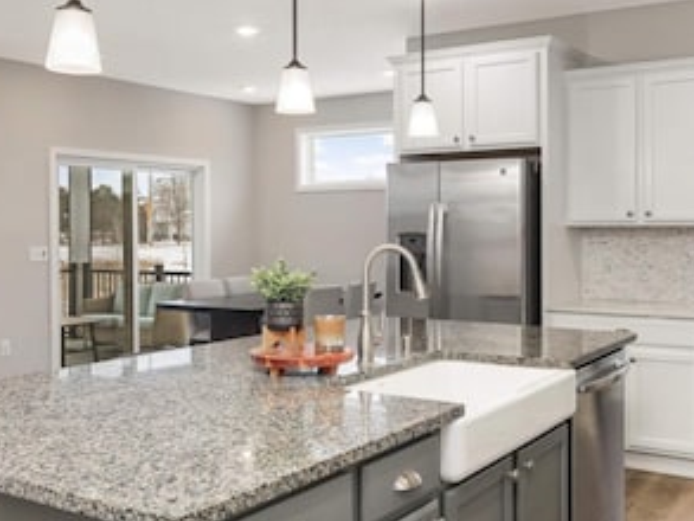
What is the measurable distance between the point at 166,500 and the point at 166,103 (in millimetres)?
6905

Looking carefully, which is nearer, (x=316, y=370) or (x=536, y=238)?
(x=316, y=370)

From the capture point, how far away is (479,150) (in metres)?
5.02

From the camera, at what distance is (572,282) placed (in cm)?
505

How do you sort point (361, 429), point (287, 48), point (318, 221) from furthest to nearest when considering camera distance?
point (318, 221)
point (287, 48)
point (361, 429)

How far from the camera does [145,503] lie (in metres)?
1.45

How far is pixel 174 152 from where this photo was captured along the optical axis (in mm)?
8037

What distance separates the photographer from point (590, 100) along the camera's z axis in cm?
483

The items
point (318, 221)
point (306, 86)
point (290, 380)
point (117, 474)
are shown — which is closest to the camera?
point (117, 474)

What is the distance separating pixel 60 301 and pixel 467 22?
13.3 feet

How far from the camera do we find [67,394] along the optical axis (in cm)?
237

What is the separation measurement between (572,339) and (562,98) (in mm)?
2092

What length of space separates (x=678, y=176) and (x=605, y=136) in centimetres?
48

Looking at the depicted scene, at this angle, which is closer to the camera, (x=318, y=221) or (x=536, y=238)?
(x=536, y=238)

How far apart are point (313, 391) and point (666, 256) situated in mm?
3281

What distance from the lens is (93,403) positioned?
7.38 ft

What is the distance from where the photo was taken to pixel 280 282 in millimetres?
2637

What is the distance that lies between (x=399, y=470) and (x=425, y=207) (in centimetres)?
317

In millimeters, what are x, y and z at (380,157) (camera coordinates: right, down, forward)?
(332, -986, 8093)

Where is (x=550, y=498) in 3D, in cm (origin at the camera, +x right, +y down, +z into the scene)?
(67, 78, 278)

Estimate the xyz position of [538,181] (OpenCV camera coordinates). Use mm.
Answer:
(1113, -458, 4818)

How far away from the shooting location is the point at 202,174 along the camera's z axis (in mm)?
8329
